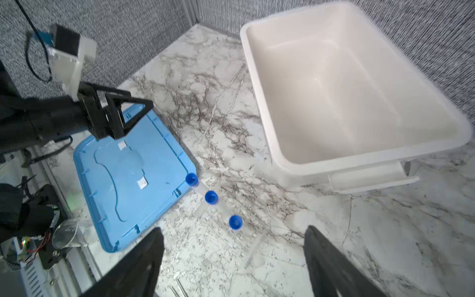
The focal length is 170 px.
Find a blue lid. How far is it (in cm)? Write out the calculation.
Location: (132, 170)
Endpoints: (86, 201), (189, 158)
Size in pixels = √((189 − 86)² + (201 − 158)²) = 112 px
True size ≈ 26.6 cm
Depth = focal length × true size / size in pixels = 170 × 26.6 / 112 = 40.4 cm
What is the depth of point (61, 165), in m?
0.478
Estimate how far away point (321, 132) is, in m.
0.401
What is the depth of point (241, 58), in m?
0.571
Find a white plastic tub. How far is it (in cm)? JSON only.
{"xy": [353, 111], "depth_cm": 36.0}
